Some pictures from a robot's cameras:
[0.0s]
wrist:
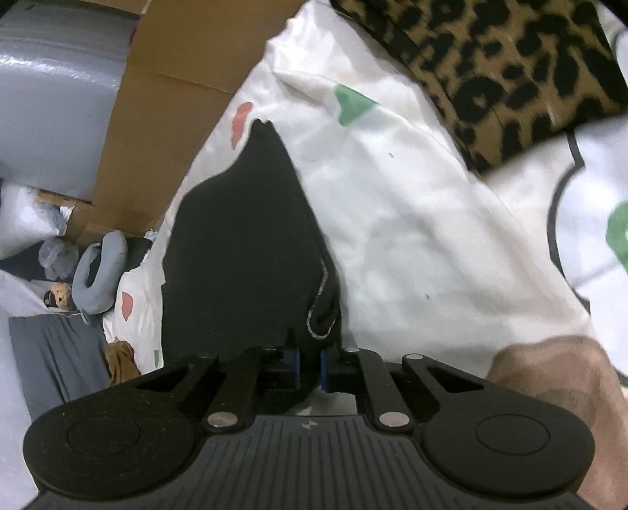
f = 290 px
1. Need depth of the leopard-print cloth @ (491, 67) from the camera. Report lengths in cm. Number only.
8.9
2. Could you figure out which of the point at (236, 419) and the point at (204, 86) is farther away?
point at (204, 86)
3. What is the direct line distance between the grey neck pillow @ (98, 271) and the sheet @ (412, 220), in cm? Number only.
87.4
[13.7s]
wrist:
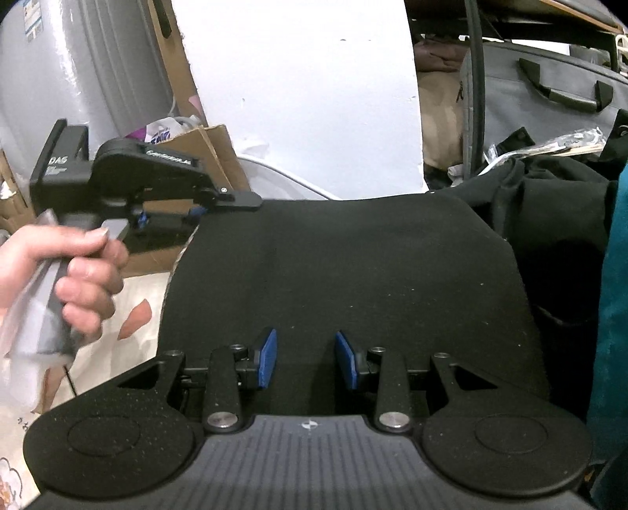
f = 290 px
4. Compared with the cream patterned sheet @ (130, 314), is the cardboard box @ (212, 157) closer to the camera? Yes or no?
Yes
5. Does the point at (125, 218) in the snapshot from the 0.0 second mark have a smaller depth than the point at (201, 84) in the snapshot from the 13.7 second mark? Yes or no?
No
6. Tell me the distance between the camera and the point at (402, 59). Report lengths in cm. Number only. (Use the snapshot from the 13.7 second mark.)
22.4
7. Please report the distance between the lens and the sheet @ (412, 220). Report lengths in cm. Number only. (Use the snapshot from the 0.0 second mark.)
13.4
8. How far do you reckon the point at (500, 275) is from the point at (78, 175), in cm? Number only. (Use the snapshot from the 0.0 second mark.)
91.6
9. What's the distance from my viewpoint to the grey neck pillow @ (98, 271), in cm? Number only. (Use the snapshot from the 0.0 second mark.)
69.3
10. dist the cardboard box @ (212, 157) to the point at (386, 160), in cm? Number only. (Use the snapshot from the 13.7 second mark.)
18.9
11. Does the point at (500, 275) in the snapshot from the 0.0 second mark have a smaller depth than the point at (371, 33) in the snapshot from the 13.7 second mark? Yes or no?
Yes
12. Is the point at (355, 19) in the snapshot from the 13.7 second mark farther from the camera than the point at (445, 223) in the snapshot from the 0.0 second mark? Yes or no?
Yes
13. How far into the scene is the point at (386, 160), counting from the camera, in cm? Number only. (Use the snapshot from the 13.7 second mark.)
29.9
